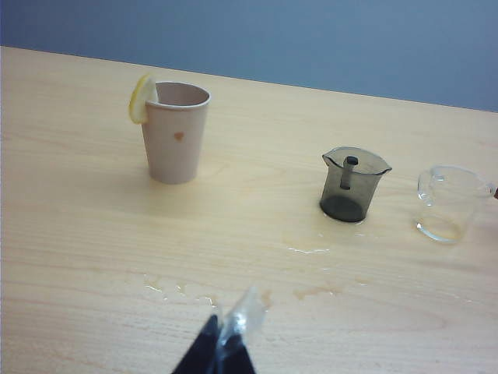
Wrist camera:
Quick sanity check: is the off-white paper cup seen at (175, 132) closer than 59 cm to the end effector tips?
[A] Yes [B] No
[A]
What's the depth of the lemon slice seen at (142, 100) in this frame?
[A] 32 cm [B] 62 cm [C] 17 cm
[A]
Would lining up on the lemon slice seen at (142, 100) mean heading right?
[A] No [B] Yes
[A]
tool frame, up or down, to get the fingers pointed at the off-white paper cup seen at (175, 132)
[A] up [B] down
[B]
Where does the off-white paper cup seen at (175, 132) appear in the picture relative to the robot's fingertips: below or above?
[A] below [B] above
[B]
